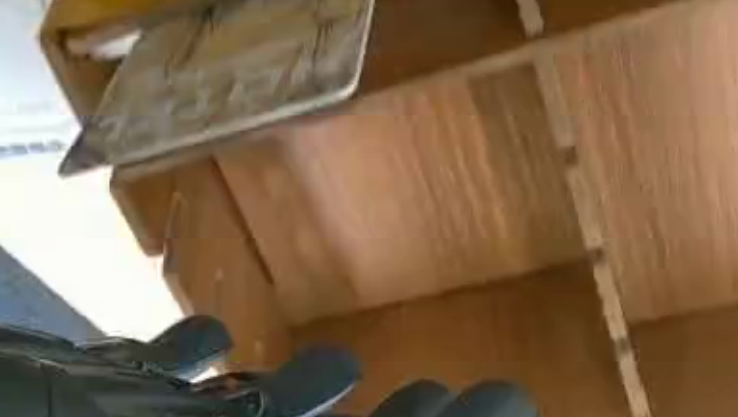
sensor-to-tan patterned card located at x=225, y=60 distance: 147 millimeters
the tan patterned card located at x=225, y=60 → pixel x=412, y=72 length: 44 millimeters
pixel x=137, y=89 camera range: 151 millimeters
pixel x=517, y=195 distance from viewpoint: 238 millimeters
pixel x=266, y=331 camera depth: 253 millimeters
